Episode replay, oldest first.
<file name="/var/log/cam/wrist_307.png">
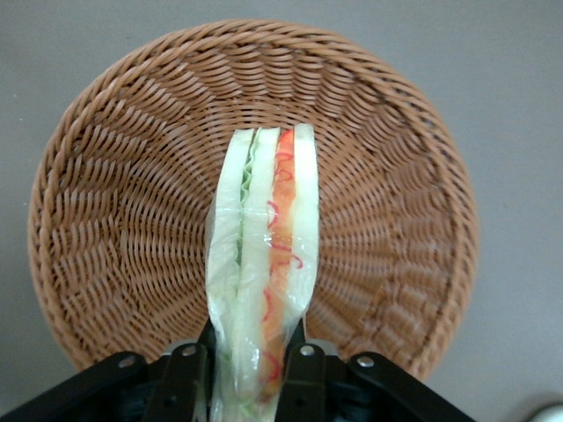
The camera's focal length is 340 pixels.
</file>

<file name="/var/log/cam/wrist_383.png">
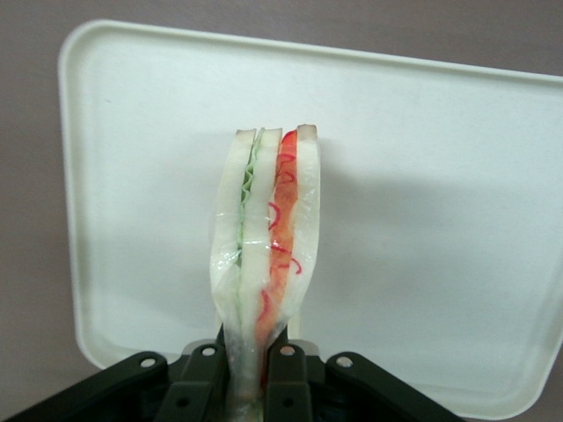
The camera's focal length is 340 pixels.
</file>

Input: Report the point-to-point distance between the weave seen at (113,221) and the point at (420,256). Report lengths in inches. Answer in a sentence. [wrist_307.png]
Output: The weave seen at (113,221) and the point at (420,256) are 9.2 inches apart.
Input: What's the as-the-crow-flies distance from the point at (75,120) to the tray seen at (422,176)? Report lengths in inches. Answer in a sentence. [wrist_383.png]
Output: Between the point at (75,120) and the tray seen at (422,176), the distance is 9.6 inches.
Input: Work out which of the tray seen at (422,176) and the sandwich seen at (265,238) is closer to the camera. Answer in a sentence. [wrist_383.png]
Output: Looking at the tray seen at (422,176) and the sandwich seen at (265,238), the camera sits closer to the sandwich.
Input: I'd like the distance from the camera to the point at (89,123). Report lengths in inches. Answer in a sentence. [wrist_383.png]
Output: Along the camera's viewing axis, the point at (89,123) is 9.3 inches out.
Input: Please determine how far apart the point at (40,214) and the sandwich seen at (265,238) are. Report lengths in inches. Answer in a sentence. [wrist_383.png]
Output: A string stretched from the point at (40,214) to the sandwich seen at (265,238) would measure 8.7 inches.
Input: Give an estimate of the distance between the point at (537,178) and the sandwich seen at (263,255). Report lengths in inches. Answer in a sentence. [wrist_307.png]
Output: The sandwich seen at (263,255) lies at a distance from the point at (537,178) of about 10.0 inches.
